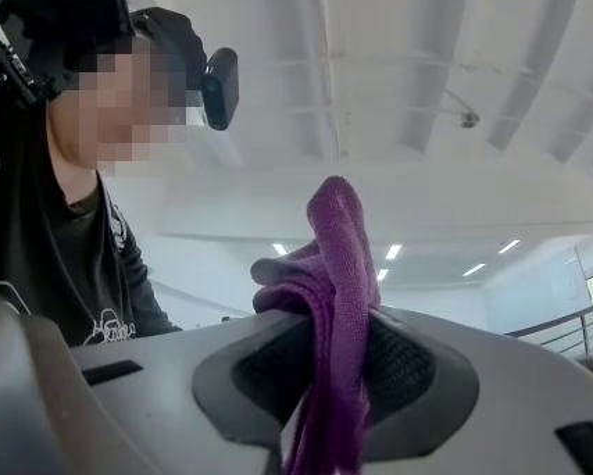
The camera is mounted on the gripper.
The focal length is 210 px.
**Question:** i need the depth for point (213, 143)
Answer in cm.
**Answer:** Around 303.3 cm.

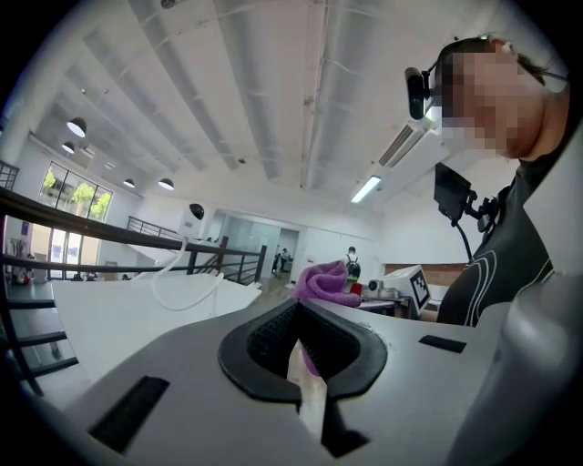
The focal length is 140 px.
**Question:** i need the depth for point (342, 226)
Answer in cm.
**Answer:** Around 467.5 cm.

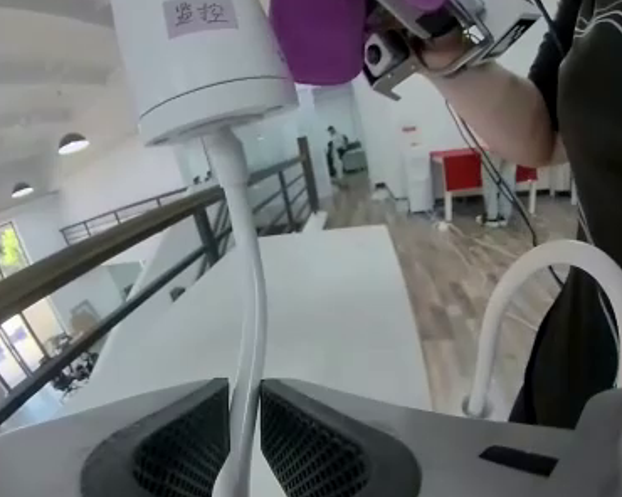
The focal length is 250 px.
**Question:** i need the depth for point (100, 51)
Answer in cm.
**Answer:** Around 284.1 cm.

